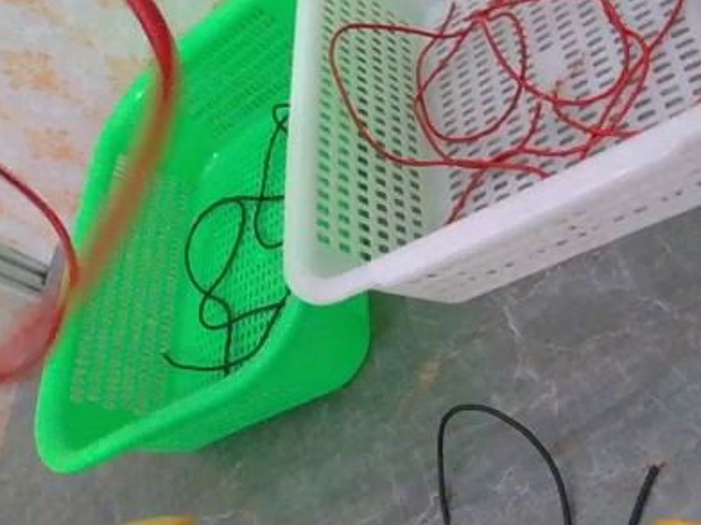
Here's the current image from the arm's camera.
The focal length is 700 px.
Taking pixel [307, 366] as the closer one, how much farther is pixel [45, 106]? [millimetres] about 311mm
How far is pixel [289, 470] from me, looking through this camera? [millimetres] about 458mm
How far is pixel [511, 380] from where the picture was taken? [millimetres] about 373mm
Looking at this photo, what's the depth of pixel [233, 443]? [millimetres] about 507mm
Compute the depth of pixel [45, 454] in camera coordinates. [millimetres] about 477mm
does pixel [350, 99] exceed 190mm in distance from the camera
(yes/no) yes
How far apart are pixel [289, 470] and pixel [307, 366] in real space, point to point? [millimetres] about 93mm
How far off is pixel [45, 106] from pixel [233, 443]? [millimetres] about 409mm
